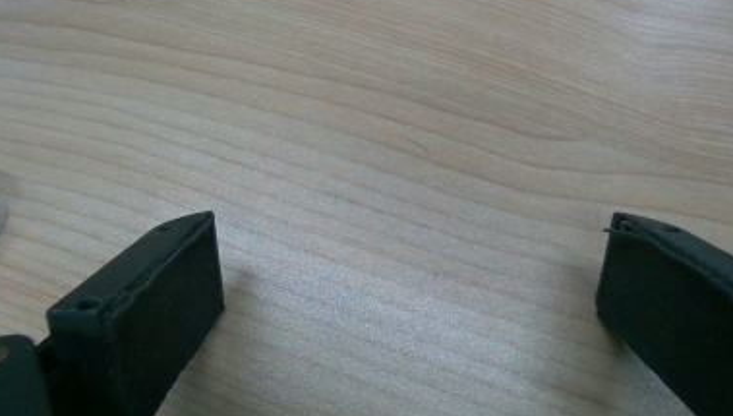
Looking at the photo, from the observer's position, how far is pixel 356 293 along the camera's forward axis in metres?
0.100

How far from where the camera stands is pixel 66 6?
147mm

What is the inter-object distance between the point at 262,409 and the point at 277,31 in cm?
11.3

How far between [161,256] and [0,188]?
0.265ft

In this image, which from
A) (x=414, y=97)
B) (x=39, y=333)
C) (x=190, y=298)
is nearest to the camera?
(x=190, y=298)

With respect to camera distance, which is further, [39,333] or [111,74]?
[111,74]

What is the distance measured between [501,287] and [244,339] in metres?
0.061

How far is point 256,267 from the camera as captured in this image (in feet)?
0.338

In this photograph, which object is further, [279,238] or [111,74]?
[111,74]

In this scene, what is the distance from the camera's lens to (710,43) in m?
0.134

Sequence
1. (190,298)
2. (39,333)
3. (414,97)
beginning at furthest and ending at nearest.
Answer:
1. (414,97)
2. (39,333)
3. (190,298)

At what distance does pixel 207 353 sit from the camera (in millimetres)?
94

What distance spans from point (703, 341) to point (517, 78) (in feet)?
0.293

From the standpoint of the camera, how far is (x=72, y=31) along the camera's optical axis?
5.55 inches

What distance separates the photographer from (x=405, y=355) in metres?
0.093

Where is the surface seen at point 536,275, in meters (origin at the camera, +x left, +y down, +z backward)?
(-0.041, 0.016, -0.101)

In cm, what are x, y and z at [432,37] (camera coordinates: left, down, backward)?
(-2.2, -5.6, -13.7)

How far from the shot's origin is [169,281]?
0.224ft

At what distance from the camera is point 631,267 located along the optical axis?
76 millimetres

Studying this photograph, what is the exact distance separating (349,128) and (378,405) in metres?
0.072

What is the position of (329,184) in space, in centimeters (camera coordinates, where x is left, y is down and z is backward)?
(1.0, -0.6, -11.3)

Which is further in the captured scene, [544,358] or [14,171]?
[14,171]
